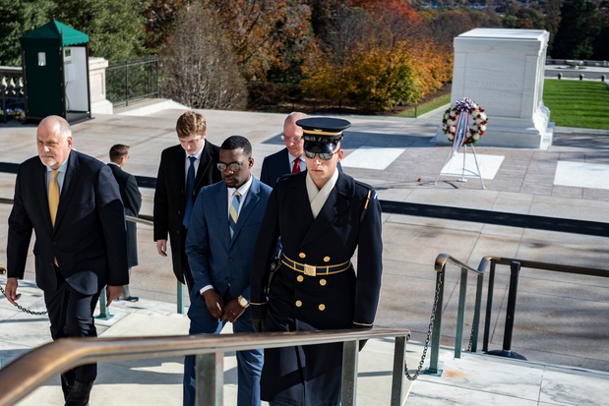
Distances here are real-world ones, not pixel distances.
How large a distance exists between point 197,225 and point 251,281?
0.56 metres

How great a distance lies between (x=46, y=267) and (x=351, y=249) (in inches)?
75.6

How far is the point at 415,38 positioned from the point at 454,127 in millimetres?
35487

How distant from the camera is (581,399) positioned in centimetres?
622

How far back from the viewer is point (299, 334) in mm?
3484

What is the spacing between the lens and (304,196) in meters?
4.73

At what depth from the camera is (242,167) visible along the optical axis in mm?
5021

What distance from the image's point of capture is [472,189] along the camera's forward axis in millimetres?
15154

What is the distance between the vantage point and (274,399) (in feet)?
15.0

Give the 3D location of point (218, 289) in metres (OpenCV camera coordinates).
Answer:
(-0.52, 0.52, 5.20)

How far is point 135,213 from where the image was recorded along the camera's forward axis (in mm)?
8602

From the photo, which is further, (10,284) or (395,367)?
(10,284)

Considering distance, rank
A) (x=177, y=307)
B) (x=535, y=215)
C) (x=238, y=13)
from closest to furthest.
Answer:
(x=177, y=307), (x=535, y=215), (x=238, y=13)

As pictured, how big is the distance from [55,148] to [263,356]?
175 centimetres

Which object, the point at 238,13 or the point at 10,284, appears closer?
the point at 10,284

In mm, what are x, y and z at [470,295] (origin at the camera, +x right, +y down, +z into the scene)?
(1948, 1090, 10347)

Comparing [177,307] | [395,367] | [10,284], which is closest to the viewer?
[395,367]

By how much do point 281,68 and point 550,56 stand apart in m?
36.0

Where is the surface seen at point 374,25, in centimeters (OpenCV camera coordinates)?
(390, -1002, 4924)

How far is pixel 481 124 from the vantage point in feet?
53.0

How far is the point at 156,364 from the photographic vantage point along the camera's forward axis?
6.31 meters

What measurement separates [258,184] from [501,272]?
21.3 feet

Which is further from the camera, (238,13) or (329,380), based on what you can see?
(238,13)
